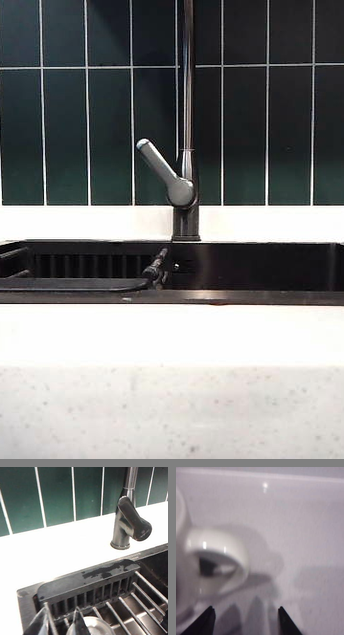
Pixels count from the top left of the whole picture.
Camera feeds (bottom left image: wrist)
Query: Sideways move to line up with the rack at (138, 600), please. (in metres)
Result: right by 0.137
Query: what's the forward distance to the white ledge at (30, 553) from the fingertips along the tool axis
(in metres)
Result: 0.282
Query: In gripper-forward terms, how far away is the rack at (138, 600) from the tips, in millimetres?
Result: 196
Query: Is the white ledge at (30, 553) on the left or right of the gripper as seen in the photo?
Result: left
